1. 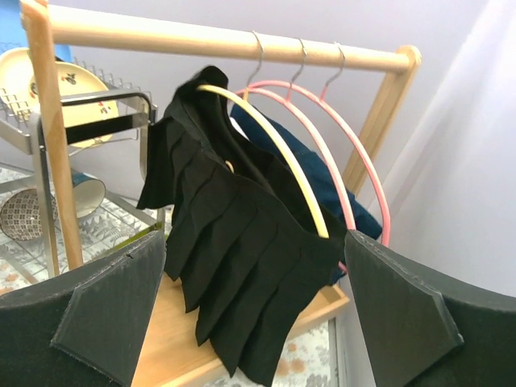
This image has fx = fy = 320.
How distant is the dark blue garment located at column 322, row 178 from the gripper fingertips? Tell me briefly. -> 35.2 centimeters from the fingertips.
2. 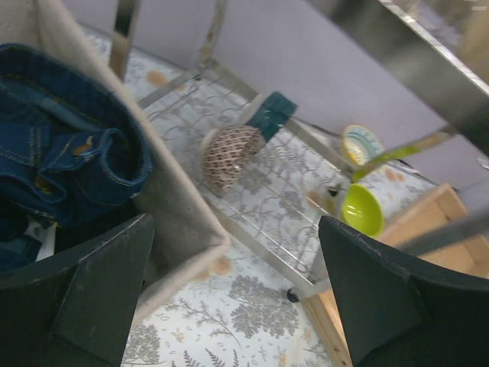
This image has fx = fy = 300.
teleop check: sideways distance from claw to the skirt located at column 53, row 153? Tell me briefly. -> Probably 15.7 centimeters left.
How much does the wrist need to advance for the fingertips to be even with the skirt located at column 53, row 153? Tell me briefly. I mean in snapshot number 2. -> 10.1 centimeters in the pointing direction.
